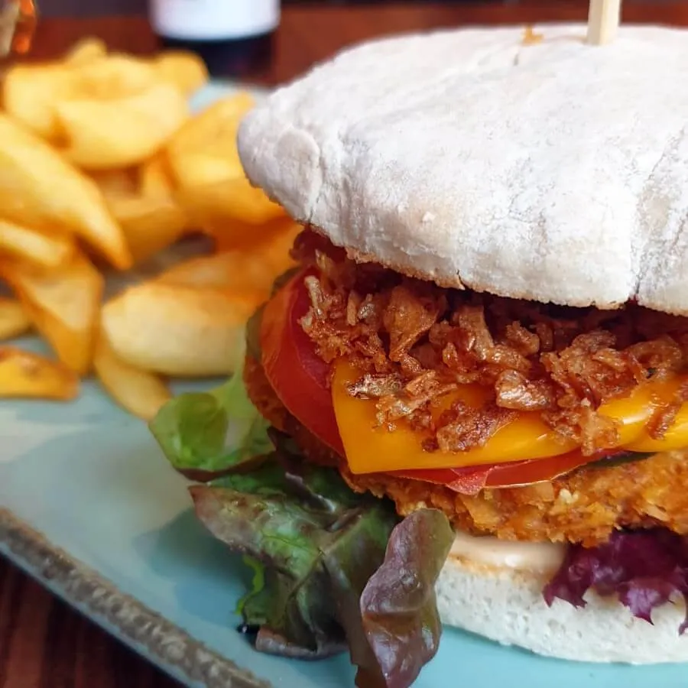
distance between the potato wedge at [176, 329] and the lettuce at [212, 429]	35 mm
